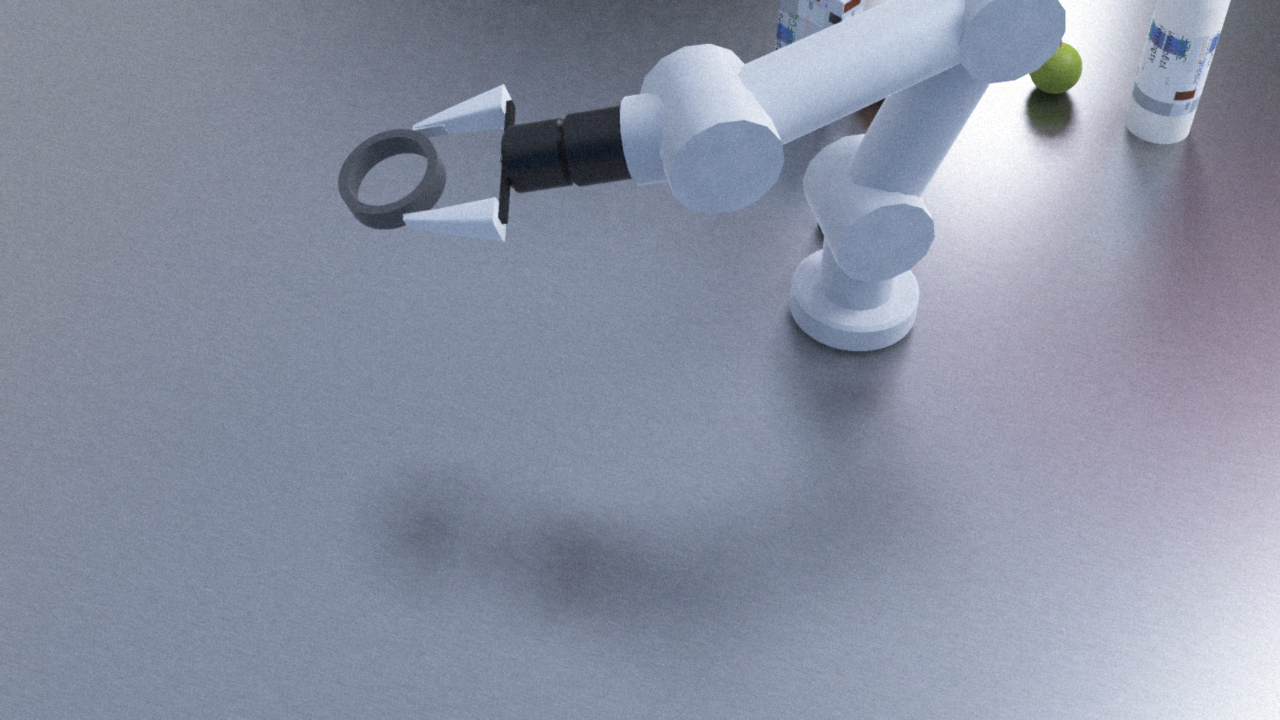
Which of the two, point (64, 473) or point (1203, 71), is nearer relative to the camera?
point (64, 473)

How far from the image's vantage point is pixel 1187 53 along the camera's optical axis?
6.320ft

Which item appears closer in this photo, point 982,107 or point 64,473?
point 64,473

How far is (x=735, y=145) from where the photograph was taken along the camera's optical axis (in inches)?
56.41

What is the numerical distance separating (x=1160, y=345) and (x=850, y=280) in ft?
1.103

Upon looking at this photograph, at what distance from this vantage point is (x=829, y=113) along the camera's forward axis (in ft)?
4.894

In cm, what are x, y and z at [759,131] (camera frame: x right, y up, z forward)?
(9.9, 18.9, 142.8)

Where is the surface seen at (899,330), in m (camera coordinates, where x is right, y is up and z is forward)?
(0.265, 0.030, 1.762)

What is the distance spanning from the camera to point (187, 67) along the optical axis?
2080 millimetres

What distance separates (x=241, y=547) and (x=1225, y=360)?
997mm

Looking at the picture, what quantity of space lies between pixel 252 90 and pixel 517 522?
73.7 cm

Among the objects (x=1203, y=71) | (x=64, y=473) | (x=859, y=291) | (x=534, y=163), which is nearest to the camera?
(x=534, y=163)

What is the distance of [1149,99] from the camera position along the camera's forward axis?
6.515 feet

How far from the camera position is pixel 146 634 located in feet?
4.935

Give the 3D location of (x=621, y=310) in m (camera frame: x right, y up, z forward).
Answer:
(-0.019, 0.052, 1.802)

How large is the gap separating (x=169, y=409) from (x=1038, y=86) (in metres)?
1.078

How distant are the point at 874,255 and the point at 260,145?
740 mm

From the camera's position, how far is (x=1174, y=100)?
1.973 metres

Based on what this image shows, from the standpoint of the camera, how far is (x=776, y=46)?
2.032m

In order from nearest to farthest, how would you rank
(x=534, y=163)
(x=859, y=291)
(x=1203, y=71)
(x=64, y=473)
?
(x=534, y=163), (x=64, y=473), (x=859, y=291), (x=1203, y=71)

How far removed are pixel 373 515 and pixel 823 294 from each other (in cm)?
51.4

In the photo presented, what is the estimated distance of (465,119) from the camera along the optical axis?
5.102 feet
